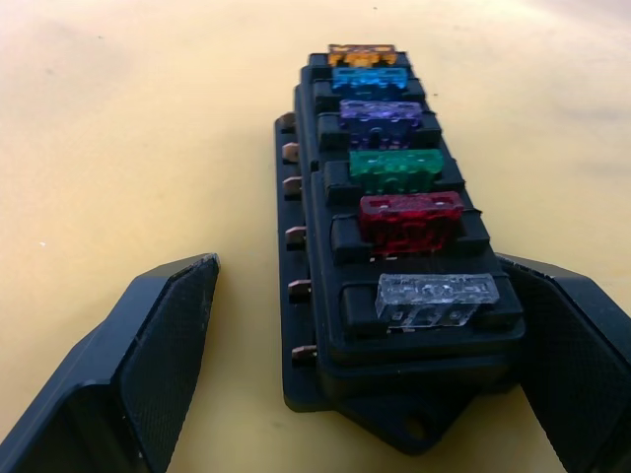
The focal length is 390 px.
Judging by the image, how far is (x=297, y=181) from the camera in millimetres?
113

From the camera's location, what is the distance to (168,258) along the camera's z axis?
104mm

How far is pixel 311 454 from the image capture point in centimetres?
8.0

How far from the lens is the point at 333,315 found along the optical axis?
74mm

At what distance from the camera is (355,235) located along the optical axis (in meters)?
0.08

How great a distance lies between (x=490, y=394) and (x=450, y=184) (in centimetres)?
4.9

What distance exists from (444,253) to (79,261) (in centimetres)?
9.2

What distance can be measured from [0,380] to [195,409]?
1.70 inches

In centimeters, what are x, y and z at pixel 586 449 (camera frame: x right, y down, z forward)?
(4.5, 3.6, 6.4)

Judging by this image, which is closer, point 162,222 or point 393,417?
point 393,417

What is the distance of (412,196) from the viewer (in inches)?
3.20

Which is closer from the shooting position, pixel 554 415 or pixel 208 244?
pixel 554 415

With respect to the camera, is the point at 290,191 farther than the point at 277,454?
Yes

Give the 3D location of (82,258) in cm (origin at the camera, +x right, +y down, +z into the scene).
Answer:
(-6.2, 0.7, 10.2)

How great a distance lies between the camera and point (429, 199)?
0.266ft

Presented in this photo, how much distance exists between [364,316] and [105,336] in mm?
43

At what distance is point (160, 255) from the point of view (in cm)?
10.5

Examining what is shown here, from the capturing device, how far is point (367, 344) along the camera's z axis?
0.232ft

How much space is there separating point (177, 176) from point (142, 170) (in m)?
0.01

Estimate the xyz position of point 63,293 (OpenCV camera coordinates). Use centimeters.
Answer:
(-6.3, 1.5, 9.6)

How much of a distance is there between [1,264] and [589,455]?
0.14m
